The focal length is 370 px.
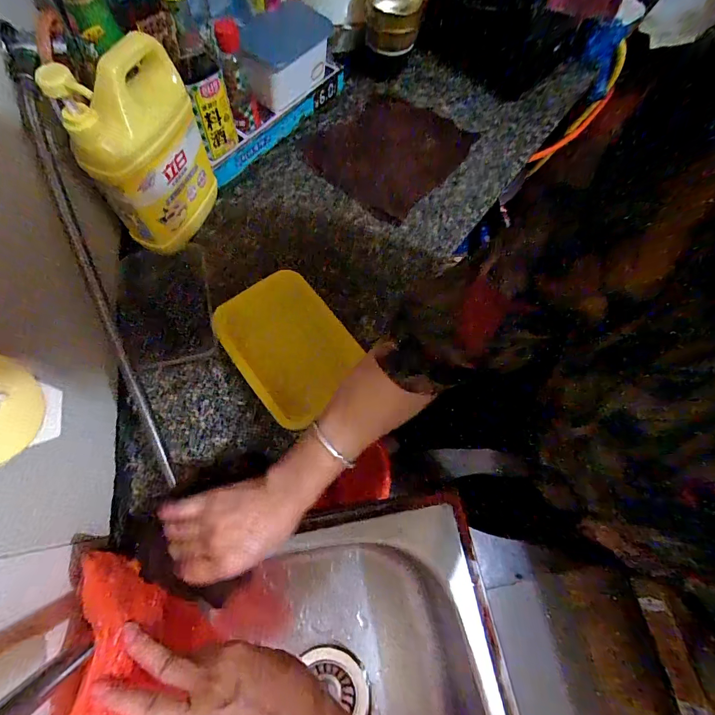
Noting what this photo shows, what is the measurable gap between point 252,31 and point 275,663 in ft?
2.910

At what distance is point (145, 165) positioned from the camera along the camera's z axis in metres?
0.394

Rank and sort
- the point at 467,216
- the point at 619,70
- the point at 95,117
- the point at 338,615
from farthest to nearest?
the point at 619,70 > the point at 467,216 > the point at 338,615 > the point at 95,117

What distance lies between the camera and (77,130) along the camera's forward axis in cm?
33.3

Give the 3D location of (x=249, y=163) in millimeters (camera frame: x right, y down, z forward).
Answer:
(-179, -322, 594)

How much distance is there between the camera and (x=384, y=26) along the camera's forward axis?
647 mm

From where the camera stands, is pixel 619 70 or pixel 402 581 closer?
pixel 402 581

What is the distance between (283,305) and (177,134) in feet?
0.769

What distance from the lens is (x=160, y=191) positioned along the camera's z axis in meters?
0.430

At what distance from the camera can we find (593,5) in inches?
23.51

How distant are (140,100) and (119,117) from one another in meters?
0.031

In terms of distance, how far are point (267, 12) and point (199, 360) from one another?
0.587 meters

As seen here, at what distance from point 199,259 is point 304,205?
0.194 metres

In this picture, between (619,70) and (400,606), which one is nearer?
(400,606)

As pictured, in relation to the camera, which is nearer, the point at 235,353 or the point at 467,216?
the point at 235,353

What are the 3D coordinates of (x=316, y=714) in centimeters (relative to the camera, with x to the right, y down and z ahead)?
(-2.8, 23.5, 25.0)

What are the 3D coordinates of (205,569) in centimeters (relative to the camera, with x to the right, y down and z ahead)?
(-13.7, 18.9, 32.8)

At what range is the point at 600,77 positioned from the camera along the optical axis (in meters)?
0.739

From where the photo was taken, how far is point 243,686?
26.0 cm

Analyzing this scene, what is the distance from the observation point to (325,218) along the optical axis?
598 millimetres

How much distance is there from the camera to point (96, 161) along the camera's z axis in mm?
360

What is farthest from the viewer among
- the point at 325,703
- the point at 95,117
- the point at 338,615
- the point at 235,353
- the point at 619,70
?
the point at 619,70

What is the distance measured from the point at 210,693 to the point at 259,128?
69.6 cm
